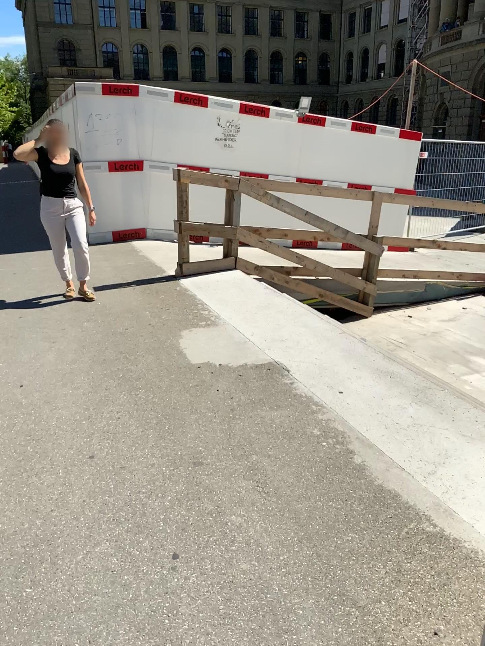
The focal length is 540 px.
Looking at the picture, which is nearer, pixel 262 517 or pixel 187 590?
pixel 187 590

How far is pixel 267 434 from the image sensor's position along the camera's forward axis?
2617 mm

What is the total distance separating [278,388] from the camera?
10.1 feet

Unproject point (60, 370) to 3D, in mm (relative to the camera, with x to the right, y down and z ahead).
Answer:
(-1146, 313, 3381)

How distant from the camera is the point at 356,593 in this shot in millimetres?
1696

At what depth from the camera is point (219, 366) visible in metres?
3.40

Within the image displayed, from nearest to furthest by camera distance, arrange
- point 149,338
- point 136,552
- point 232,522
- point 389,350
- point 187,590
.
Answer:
point 187,590 < point 136,552 < point 232,522 < point 389,350 < point 149,338

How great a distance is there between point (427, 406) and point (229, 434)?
105 centimetres

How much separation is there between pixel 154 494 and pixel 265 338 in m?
1.80

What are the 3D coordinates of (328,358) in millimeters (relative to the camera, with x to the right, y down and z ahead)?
(543, 239, 3453)

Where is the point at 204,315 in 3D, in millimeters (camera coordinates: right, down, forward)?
(-313, -46, 4336)

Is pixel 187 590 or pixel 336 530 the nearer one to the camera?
pixel 187 590

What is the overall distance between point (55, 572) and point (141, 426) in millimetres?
967

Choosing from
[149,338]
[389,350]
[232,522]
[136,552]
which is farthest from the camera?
[149,338]

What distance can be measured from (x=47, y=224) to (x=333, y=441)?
3465 millimetres

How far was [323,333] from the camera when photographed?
3.88 m

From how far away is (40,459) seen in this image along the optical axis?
8.04 ft

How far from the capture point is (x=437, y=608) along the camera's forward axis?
1634 mm

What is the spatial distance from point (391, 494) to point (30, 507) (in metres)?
1.44

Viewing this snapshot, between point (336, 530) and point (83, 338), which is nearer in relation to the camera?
point (336, 530)

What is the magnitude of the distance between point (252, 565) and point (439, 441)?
1147 mm

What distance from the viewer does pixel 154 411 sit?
2.87m

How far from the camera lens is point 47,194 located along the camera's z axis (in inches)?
186
